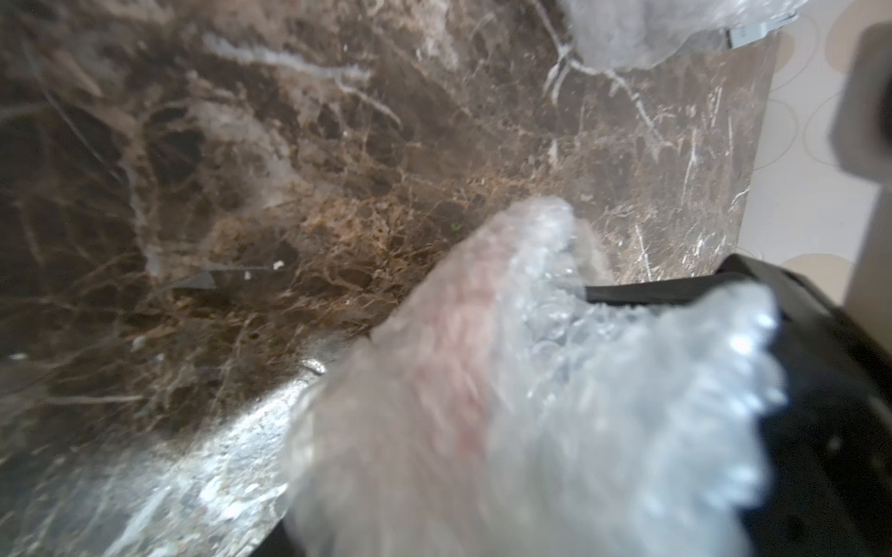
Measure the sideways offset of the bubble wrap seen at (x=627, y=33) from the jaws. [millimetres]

86 millimetres right

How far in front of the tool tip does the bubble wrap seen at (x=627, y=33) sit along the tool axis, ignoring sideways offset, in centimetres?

11.5 centimetres

